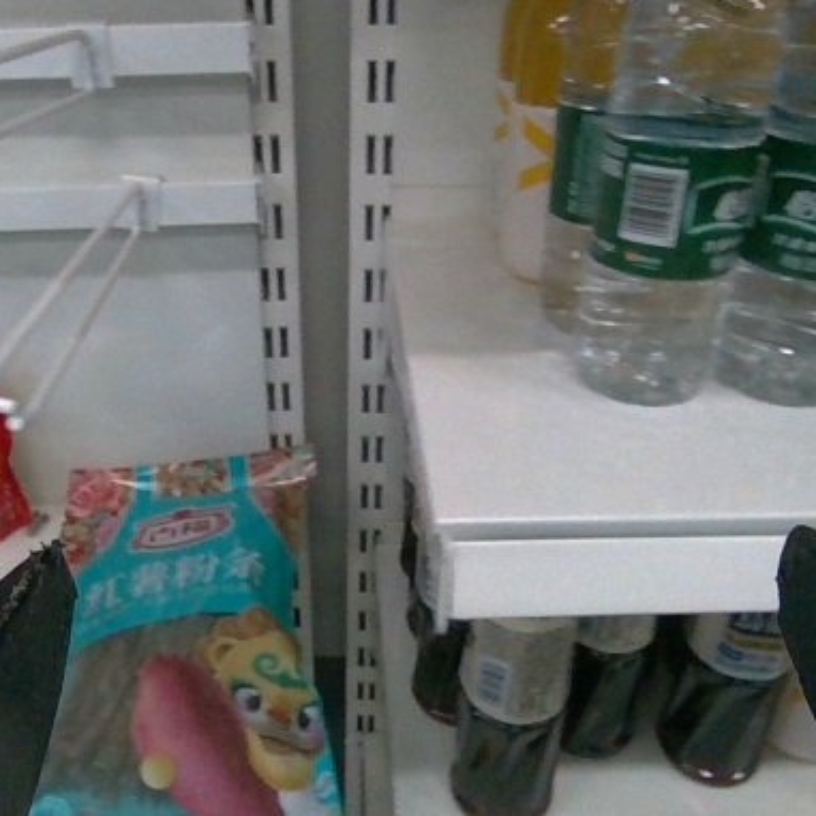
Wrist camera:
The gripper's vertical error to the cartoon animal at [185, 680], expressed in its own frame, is 0.327 m down.
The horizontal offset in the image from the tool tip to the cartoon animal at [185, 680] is 0.097 m to the left.
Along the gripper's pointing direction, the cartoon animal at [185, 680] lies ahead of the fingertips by 0.270 m.
